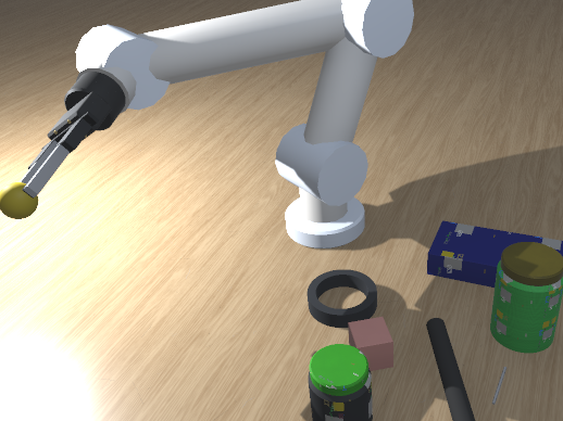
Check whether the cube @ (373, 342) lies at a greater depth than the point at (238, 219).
No
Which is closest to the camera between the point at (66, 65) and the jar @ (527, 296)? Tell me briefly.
The jar @ (527, 296), I think.
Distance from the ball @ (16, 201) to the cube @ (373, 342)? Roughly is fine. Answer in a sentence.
My estimate is 45 cm.
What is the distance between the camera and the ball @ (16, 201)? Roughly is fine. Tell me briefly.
69 cm or so.
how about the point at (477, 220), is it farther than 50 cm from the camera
Yes
